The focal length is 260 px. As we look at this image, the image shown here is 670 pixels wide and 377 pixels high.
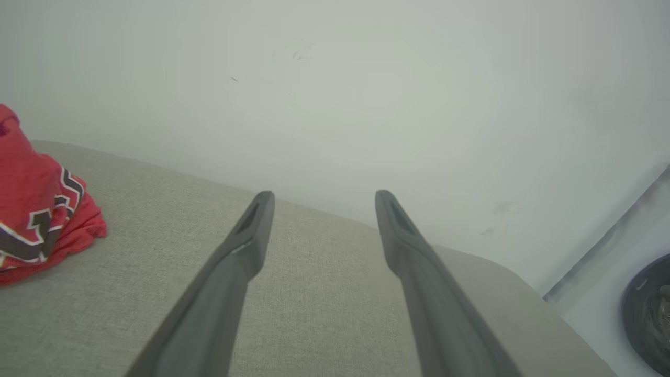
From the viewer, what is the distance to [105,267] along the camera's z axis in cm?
23.2

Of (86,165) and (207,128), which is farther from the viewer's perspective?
(207,128)

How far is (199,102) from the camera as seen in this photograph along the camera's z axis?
532mm

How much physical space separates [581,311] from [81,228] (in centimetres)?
148.4

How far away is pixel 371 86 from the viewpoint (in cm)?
57.0

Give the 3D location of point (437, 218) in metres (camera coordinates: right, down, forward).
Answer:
(0.311, 0.109, 0.756)

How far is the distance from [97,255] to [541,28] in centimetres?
89.5

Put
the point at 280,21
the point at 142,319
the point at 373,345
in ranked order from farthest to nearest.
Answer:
1. the point at 280,21
2. the point at 373,345
3. the point at 142,319

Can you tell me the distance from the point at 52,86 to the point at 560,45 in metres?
1.128

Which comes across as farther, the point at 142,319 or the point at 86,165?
the point at 86,165

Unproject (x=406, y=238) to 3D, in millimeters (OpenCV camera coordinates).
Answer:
(23, 18, 79)

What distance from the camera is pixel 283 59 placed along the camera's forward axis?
52.2 cm

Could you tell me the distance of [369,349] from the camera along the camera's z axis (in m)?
0.270

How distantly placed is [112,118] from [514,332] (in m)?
0.854

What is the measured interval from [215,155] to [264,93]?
18.1 centimetres

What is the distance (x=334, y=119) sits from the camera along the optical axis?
58.8cm

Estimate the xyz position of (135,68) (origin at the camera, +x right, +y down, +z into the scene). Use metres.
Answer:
(-0.390, -0.223, 0.488)

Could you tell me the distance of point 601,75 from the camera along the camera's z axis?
63.2 centimetres

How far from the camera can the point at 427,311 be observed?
0.060 metres

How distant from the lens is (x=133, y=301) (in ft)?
0.713

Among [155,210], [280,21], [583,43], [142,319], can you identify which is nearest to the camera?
[142,319]

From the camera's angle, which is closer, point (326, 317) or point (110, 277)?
point (110, 277)

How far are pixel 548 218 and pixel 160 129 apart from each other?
1.151m
